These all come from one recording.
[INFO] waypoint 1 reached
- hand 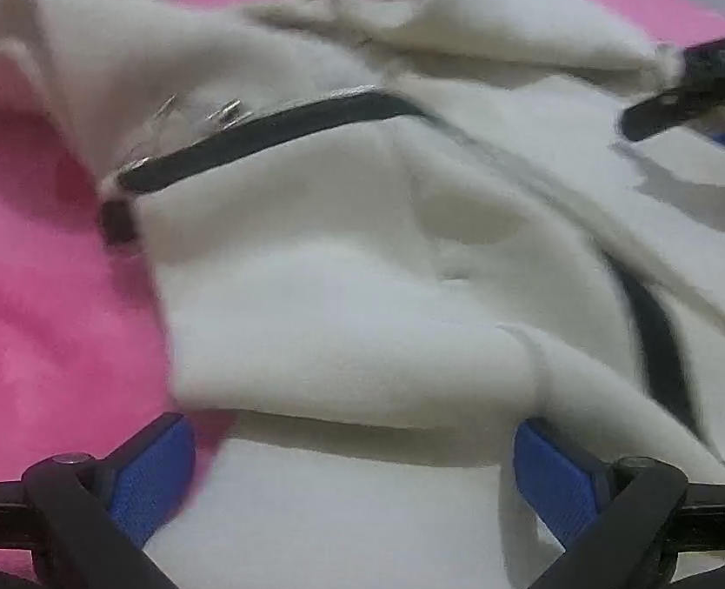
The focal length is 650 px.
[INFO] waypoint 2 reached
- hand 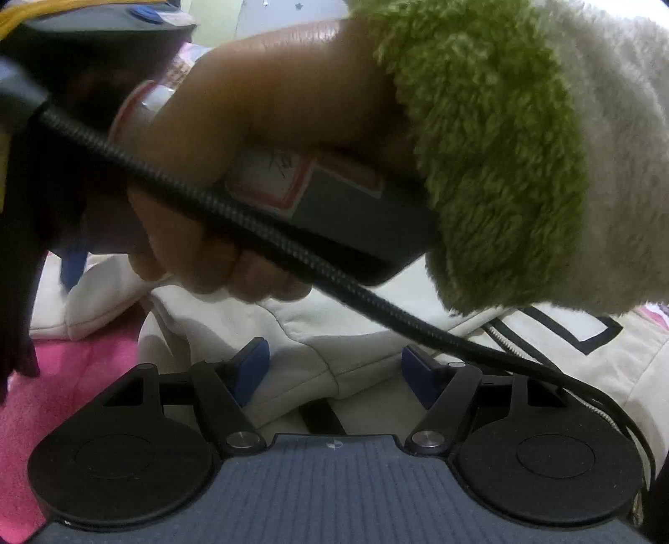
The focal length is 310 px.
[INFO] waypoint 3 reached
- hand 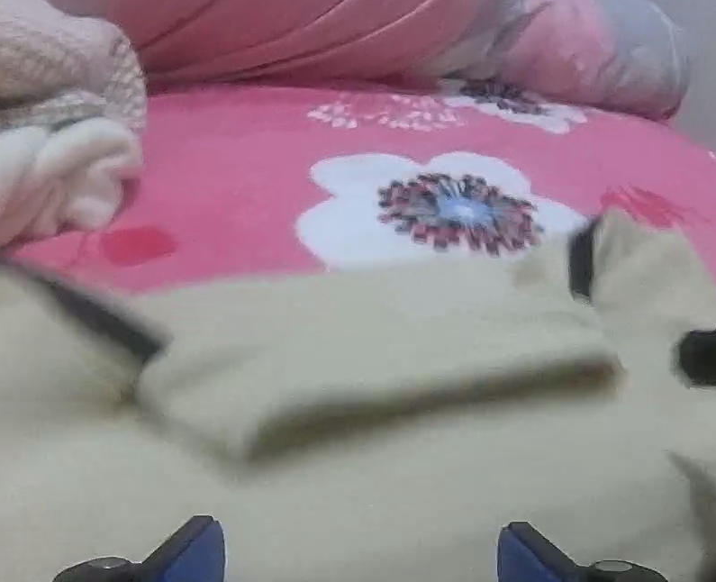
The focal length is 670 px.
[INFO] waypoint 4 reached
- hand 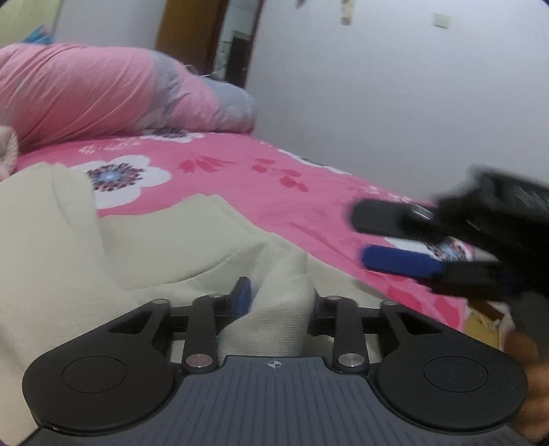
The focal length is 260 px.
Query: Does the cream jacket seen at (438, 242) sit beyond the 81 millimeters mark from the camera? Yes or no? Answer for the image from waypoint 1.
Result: Yes.
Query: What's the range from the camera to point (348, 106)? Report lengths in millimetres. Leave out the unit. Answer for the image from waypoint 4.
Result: 1277
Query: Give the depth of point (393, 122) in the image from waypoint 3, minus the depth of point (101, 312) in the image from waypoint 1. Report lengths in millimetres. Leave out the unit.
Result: 440
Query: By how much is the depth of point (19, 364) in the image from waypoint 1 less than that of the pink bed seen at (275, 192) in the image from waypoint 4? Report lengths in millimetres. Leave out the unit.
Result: 270
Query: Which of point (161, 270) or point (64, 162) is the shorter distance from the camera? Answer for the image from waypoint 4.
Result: point (161, 270)
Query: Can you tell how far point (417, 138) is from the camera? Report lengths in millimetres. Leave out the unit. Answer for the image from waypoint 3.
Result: 592
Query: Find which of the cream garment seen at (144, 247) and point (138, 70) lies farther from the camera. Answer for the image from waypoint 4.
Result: point (138, 70)
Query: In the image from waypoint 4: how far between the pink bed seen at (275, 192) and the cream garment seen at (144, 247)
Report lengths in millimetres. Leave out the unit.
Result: 281
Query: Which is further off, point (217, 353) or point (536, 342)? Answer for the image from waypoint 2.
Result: point (536, 342)
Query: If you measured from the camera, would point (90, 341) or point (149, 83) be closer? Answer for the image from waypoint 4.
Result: point (90, 341)
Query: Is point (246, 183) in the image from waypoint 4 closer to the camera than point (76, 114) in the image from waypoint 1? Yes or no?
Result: No.
